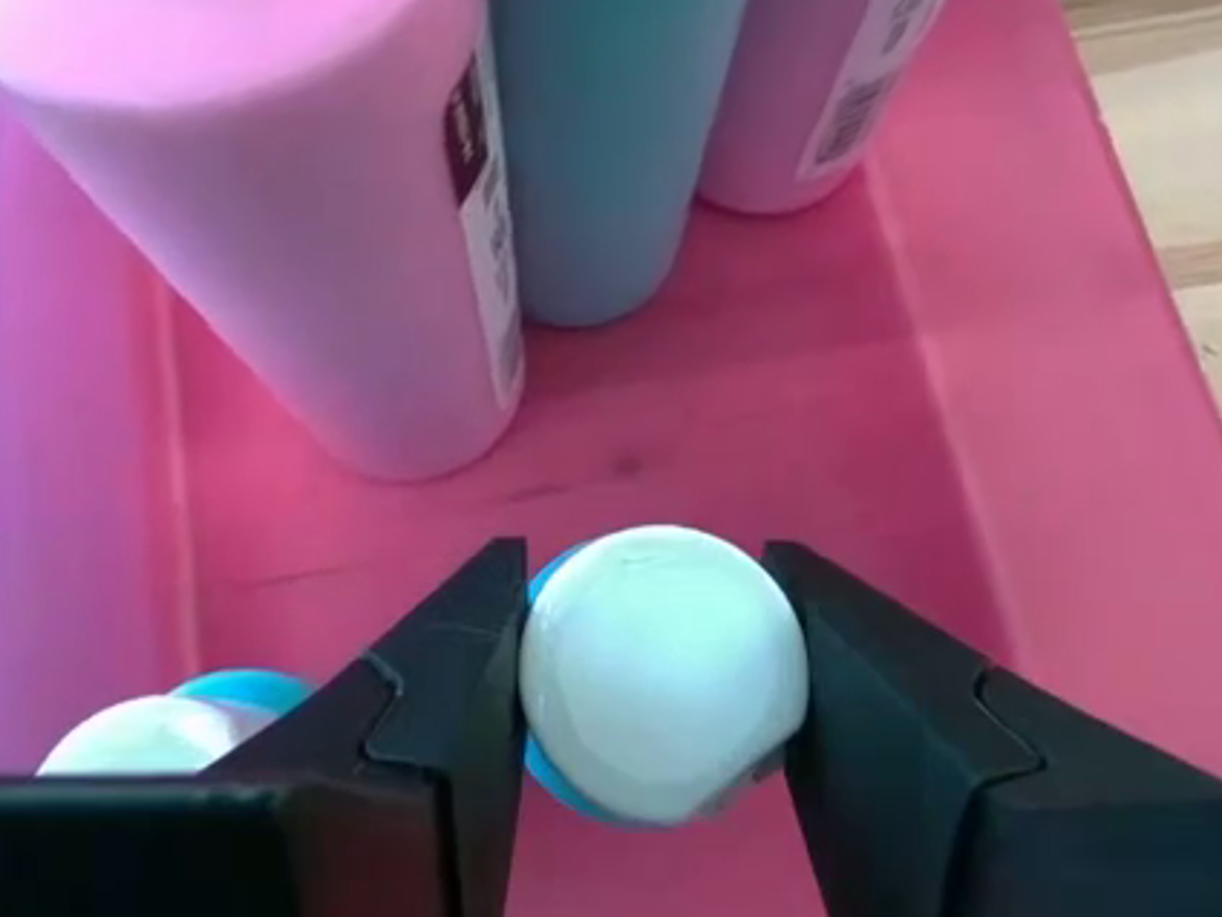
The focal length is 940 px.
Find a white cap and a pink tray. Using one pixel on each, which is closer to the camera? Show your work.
White cap: at (664, 664), depth ≈ 8.7 cm
Pink tray: at (894, 387), depth ≈ 20.6 cm
Comparison: 8.7 < 20.6
Answer: white cap
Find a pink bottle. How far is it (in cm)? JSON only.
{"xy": [229, 53], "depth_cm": 7.1}
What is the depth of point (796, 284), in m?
0.212
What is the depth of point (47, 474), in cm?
15.4
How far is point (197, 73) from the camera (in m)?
0.071
